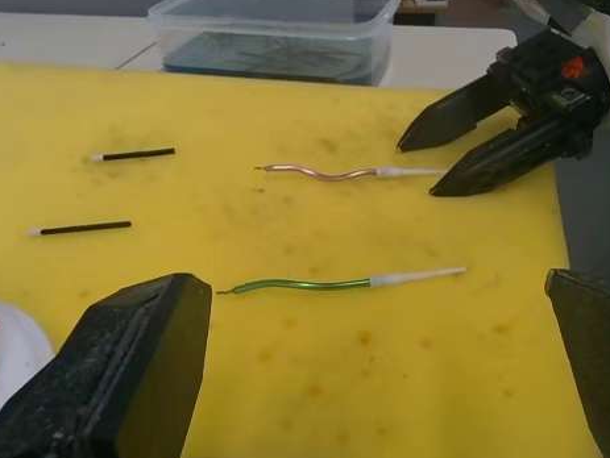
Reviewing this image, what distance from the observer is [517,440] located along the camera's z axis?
0.163m

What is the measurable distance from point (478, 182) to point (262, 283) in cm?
12.8

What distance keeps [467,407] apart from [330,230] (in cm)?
11.2

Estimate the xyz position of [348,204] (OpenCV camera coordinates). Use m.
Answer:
(0.023, -0.013, 0.277)

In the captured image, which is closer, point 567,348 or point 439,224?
point 567,348

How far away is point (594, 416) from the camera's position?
0.268 ft

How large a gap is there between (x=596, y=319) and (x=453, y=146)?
25.3 cm

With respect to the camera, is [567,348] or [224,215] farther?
[224,215]

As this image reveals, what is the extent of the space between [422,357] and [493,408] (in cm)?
3.1

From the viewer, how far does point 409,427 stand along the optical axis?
16.9cm

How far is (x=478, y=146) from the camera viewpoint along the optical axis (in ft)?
0.895

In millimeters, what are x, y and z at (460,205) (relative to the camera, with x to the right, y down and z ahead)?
(81, -12, 270)

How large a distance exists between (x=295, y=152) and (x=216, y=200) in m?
0.067

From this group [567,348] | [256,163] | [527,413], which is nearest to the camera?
[567,348]

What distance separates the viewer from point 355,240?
0.823 feet

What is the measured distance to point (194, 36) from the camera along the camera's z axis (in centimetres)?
44.2

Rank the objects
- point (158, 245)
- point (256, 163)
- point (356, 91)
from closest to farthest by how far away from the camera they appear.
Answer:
point (158, 245) < point (256, 163) < point (356, 91)

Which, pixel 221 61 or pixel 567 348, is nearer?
pixel 567 348

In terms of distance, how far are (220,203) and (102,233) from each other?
0.200 ft

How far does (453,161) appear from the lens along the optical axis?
1.006 ft

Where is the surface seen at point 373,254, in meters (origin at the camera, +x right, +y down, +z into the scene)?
(0.032, 0.012, 0.242)

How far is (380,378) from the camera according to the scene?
186 millimetres

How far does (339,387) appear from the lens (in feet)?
0.602
